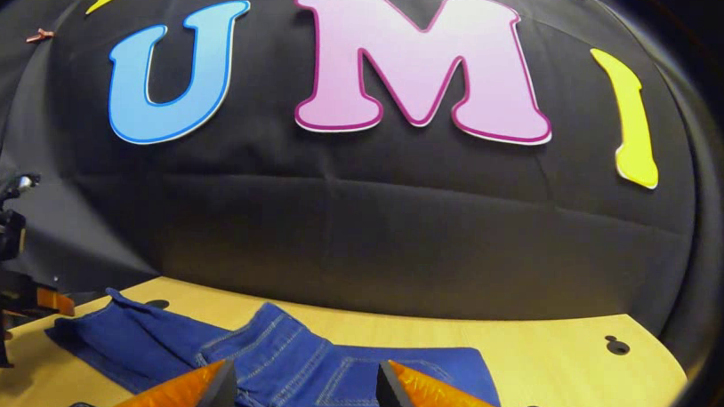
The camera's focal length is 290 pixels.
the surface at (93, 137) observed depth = 395 mm
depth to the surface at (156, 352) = 267 mm
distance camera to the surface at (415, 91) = 351 mm
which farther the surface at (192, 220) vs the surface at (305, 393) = the surface at (192, 220)
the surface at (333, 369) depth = 254 mm
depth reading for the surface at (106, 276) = 461 mm
